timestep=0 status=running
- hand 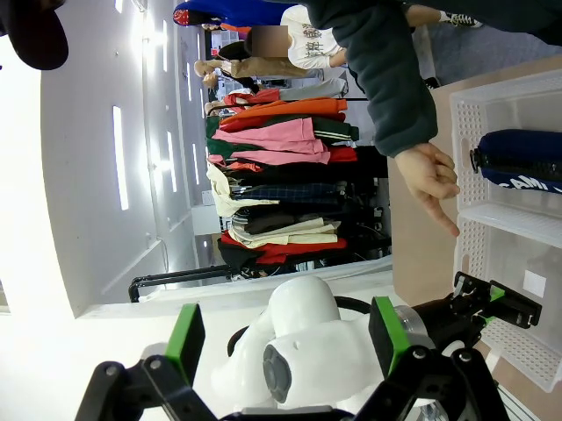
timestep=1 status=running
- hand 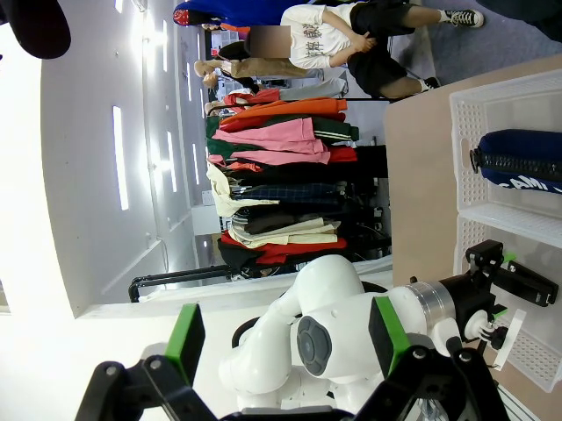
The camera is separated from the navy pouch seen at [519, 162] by 33 centimeters.
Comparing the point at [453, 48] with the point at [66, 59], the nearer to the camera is the point at [453, 48].
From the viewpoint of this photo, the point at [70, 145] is 200 centimeters away.
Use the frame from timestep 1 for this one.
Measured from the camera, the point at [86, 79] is 224 centimeters away.
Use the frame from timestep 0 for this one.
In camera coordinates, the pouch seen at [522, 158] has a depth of 33 centimeters.
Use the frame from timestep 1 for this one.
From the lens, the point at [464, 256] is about 52 centimeters away.
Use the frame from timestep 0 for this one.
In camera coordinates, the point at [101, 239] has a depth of 241 centimeters.
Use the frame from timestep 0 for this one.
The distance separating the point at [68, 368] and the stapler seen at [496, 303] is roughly 253 centimeters.
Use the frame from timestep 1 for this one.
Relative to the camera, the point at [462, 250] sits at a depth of 52 centimeters.
